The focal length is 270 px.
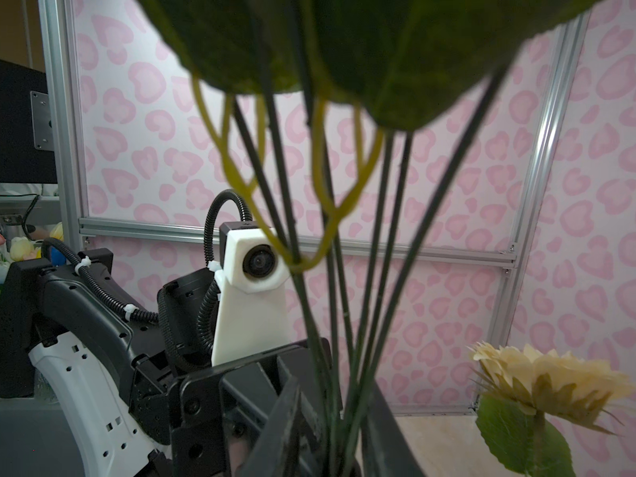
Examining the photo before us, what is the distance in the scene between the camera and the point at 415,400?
0.76 m

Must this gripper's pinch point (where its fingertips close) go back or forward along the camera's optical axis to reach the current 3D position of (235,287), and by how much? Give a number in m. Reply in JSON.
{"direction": "forward", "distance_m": 0.066}

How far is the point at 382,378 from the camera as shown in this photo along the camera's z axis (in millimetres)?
738

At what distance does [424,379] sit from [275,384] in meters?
0.74

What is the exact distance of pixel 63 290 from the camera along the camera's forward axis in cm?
31.7

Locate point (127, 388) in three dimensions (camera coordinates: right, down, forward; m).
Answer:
(-0.182, 0.134, 0.262)

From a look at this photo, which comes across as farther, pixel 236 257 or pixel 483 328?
pixel 483 328

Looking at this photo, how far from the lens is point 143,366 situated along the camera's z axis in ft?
0.86

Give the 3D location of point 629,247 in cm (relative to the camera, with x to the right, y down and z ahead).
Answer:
(56.3, 1.4, 45.4)

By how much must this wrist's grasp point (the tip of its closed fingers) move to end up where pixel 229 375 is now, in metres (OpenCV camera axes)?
(-0.049, 0.016, 0.047)

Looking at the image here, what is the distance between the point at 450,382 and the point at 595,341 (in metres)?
0.36

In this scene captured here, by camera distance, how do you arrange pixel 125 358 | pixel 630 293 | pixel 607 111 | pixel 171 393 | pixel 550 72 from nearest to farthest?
pixel 171 393 → pixel 125 358 → pixel 630 293 → pixel 607 111 → pixel 550 72

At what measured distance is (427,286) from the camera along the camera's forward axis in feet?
2.27

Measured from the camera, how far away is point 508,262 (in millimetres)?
655

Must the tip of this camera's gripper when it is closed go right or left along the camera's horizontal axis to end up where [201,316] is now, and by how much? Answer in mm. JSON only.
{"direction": "left", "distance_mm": 93}

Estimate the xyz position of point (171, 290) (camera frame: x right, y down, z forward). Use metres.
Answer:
(-0.125, 0.042, 0.234)

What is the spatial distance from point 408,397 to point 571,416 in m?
0.68

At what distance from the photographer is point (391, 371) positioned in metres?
0.74

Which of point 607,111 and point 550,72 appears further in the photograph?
point 550,72

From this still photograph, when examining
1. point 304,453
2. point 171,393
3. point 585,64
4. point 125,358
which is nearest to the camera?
point 304,453

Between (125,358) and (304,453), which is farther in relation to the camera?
(125,358)

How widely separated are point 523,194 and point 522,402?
632 millimetres

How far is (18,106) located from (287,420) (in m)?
0.85

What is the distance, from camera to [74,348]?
368mm

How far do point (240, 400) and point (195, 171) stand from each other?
56.1 centimetres

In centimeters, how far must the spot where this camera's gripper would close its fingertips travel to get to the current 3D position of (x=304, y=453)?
2.5

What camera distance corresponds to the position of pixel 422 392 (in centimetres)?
75.4
